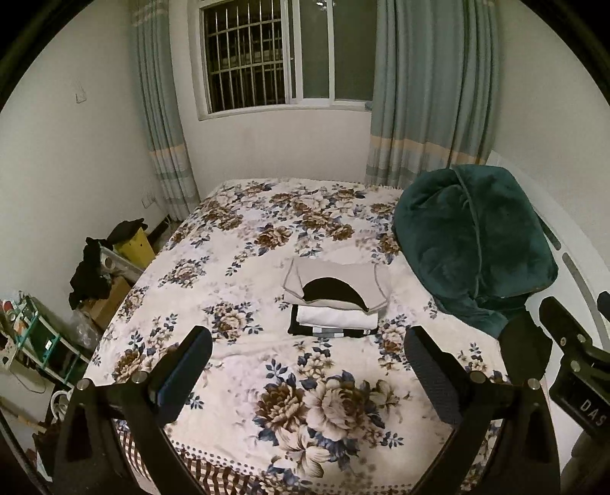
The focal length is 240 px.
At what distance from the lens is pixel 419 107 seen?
3.334 feet

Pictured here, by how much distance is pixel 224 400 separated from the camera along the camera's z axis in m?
0.498

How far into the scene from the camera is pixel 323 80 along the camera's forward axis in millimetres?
1182

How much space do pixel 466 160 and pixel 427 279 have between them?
3.215 feet

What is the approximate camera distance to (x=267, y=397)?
51.4 cm

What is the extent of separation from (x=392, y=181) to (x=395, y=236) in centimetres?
60.9

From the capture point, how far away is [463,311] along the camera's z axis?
653 mm

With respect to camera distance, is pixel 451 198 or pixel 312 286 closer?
pixel 312 286

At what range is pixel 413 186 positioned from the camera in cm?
88.5

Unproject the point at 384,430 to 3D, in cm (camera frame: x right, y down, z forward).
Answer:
(19.9, 42.8, 43.6)

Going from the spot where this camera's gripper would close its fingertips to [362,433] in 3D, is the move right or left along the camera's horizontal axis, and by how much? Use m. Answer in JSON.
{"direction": "right", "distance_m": 0.143}

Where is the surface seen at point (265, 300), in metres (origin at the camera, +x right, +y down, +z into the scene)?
(-0.125, 0.143, 0.746)

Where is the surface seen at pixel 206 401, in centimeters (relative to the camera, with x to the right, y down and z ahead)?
(-25.7, 38.1, 48.9)

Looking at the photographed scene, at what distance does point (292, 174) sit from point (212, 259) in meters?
0.935

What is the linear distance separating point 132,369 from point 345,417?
0.650 metres

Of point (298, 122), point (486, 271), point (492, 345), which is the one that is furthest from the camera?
point (298, 122)

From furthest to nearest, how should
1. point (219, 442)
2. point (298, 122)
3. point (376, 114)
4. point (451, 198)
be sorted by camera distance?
point (298, 122)
point (376, 114)
point (451, 198)
point (219, 442)

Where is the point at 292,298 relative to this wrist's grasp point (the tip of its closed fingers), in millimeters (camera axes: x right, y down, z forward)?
(-29, 71, 459)

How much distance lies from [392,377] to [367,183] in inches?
48.11

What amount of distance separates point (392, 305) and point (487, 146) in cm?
123.4

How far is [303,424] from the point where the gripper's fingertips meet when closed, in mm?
496

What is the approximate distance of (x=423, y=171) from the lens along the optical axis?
131.8cm

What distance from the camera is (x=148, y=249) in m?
1.410

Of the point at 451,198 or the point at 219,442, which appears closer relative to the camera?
the point at 219,442

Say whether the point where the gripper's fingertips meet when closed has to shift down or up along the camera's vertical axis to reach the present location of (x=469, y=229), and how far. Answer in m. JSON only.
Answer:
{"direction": "up", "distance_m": 0.138}

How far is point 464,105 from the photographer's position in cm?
88.2

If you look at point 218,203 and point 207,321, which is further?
point 218,203
